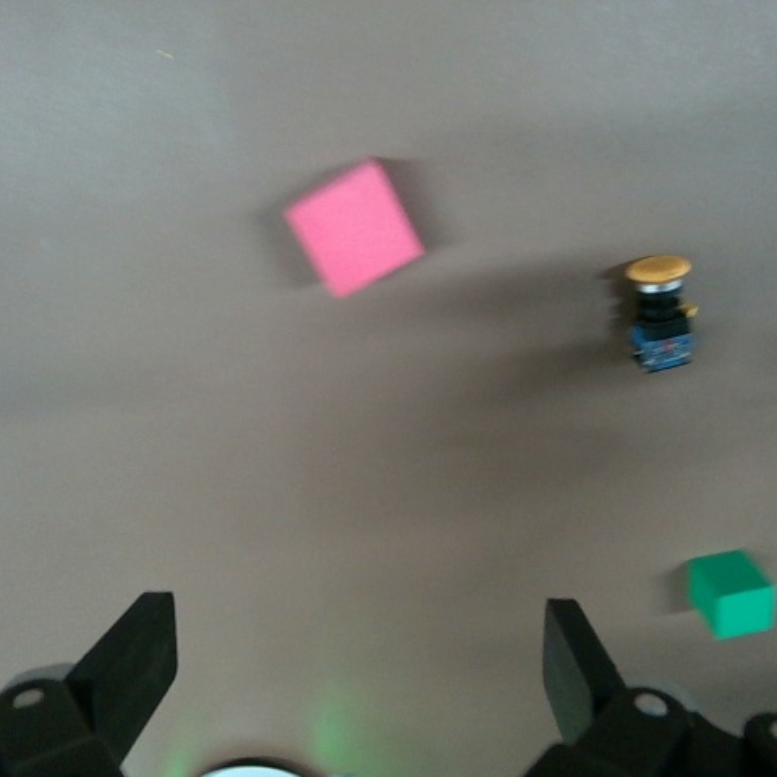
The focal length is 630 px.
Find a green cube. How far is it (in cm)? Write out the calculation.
Location: (730, 591)
Endpoints: (725, 552), (741, 635)
Apparent size = sqrt((741 - 725)**2 + (635 - 552)**2) = 85 px
True size ~ 7.0 cm
Depth = focal length * true size / apparent size = 630 * 7.0 / 85 = 51.9 cm
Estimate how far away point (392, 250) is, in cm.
37.5
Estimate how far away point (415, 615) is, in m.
0.570
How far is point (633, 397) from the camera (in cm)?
49.6
